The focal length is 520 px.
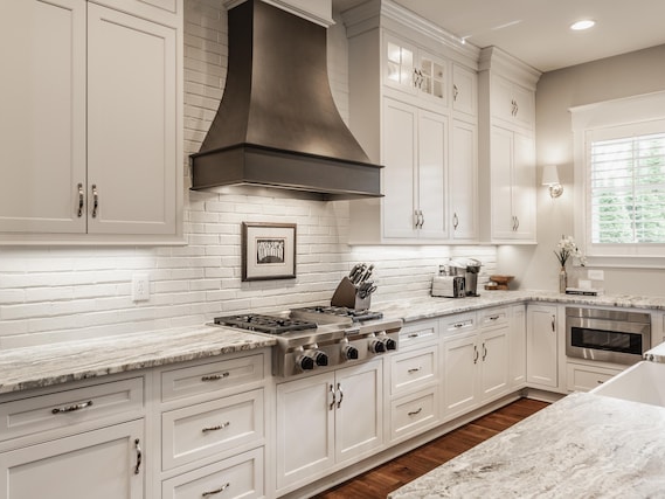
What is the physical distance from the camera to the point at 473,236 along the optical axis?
4.54m

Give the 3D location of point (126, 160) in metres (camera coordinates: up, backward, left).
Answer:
(0.40, -2.32, 0.92)

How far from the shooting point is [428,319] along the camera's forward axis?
11.6 ft

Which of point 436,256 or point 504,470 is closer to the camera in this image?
point 504,470

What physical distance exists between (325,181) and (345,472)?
1710 mm

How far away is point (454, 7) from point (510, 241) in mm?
2111

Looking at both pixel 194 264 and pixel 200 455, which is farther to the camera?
pixel 194 264

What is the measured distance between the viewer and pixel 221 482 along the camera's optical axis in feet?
7.75

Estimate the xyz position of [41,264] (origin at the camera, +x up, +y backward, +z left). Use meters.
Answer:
(-0.07, -2.36, 1.33)

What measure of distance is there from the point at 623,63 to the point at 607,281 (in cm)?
194

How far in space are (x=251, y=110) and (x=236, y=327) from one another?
45.4 inches

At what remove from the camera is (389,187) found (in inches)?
146

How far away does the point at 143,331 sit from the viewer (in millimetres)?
2710

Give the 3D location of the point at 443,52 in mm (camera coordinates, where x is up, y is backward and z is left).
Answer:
(1587, -4206, -891)

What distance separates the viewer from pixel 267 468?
8.34 feet

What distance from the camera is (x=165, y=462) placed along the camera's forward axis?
2.16 metres

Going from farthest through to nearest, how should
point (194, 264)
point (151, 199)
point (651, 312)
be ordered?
point (651, 312) → point (194, 264) → point (151, 199)

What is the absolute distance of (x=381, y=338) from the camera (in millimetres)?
3055

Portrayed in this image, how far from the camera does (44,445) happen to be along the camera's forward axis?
1.82 metres

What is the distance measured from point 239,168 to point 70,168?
0.75m

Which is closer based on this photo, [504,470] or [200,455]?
[504,470]

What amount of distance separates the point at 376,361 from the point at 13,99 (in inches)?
89.3

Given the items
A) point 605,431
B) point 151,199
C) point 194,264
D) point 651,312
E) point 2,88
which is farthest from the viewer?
point 651,312
